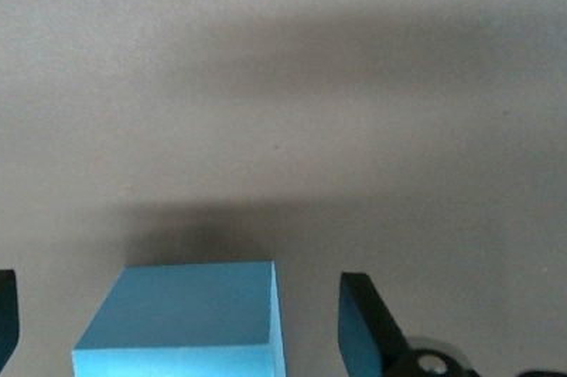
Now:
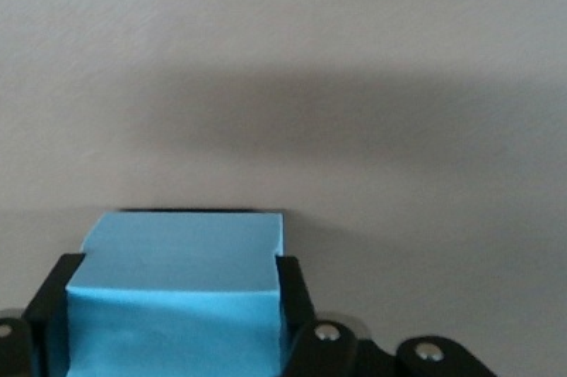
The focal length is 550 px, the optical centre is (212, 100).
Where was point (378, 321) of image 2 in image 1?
[426, 289]
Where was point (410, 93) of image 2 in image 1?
[413, 71]
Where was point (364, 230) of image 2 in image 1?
[395, 208]
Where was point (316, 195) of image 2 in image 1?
[342, 183]
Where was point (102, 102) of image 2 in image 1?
[128, 137]
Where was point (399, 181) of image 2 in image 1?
[419, 155]
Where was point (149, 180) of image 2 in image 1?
[185, 199]
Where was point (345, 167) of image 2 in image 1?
[365, 152]
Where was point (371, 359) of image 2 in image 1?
on the gripper
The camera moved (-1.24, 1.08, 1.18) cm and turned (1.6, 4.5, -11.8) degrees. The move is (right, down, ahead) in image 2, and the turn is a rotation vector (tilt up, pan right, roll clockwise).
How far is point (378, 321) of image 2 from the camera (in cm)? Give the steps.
In image 1: (426, 289)
Lens distortion: small
Corrected for the turn = (426, 289) rotated by (-1.6, -4.5, 11.8) degrees = (336, 337)
Parallax in x = 336 - 378 = -42 px
Pixels from centre = 336 - 212 = 124 px
Depth = (focal length × move right - pixels from centre × move ahead) / parallax = (550 × (-1.24) - 124 × 1.18) / (-42) = (-682 - 146.32) / (-42) = -828.32 / (-42) = 19.7 cm
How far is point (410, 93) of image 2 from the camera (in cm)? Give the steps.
In image 1: (413, 71)
Lens distortion: small
Corrected for the turn = (413, 71) rotated by (-1.6, -4.5, 11.8) degrees = (366, 123)
Parallax in x = 366 - 410 = -44 px
Pixels from centre = 366 - 212 = 154 px
Depth = (focal length × move right - pixels from centre × move ahead) / parallax = (550 × (-1.24) - 154 × 1.18) / (-44) = (-682 - 181.72) / (-44) = -863.72 / (-44) = 19.6 cm
